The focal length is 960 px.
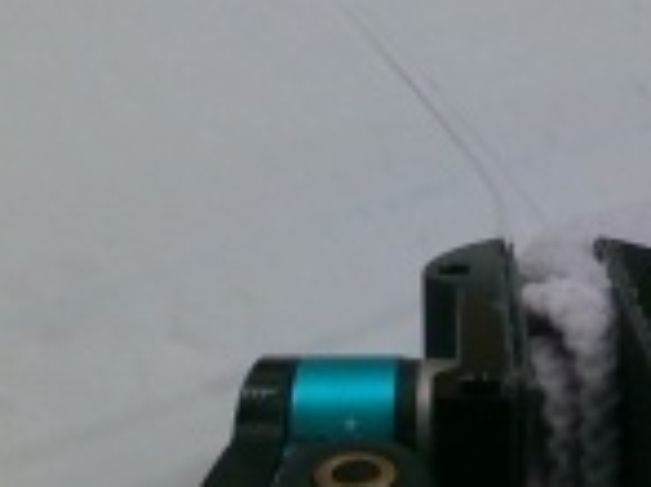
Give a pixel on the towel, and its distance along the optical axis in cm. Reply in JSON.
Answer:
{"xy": [573, 462], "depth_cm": 8.8}

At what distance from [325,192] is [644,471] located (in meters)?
0.119

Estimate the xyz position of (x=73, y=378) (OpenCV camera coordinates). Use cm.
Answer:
(-3.8, 2.1, 15.5)

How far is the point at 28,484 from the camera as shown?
14.1cm

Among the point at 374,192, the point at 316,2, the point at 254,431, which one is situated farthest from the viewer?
the point at 316,2

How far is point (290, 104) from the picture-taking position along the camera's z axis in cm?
21.0

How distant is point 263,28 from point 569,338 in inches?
5.99

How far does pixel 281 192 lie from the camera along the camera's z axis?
0.625 feet

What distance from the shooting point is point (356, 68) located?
223 mm

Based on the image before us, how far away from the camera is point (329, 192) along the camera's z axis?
193 millimetres

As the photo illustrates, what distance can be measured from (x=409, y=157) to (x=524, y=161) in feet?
0.088

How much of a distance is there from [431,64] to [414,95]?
14 mm

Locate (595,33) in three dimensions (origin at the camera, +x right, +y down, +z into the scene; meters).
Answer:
(0.073, -0.057, 0.253)

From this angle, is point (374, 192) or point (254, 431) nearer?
point (254, 431)

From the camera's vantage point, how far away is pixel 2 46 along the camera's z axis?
207 mm

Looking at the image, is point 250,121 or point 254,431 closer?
point 254,431

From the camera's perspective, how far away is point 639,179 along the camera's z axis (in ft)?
0.699

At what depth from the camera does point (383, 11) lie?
0.242m
